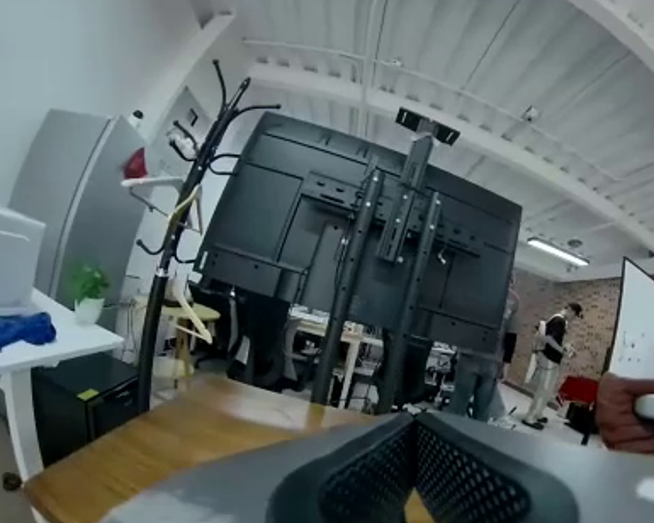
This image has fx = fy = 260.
[INFO] point [449, 162] z distance from camera (m): 2.6
[INFO] point [253, 272] z distance from camera (m): 0.9
[INFO] point [522, 418] z distance from camera (m): 2.3
[INFO] point [508, 133] z distance from camera (m): 1.8
[INFO] point [617, 248] z distance from camera (m): 2.1
[INFO] point [534, 75] z distance from camera (m): 1.2
